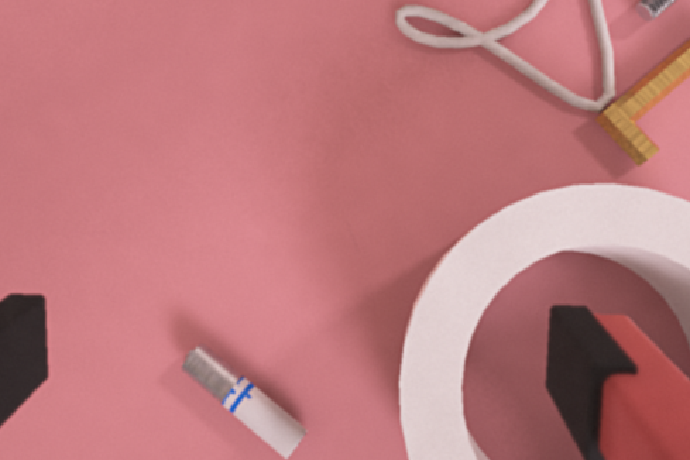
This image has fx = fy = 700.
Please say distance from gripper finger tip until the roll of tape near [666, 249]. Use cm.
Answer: It measures 11.2 cm.
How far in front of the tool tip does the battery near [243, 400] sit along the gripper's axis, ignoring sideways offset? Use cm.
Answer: I'd say 9.6 cm.
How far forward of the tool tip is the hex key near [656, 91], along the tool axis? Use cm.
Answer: Looks like 12.0 cm.
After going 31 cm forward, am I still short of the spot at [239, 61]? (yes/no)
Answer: No.
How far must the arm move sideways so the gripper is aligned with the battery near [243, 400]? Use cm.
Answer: Maybe 2.7 cm left.
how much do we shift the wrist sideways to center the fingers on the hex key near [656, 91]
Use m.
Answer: Roughly 0.107 m right.
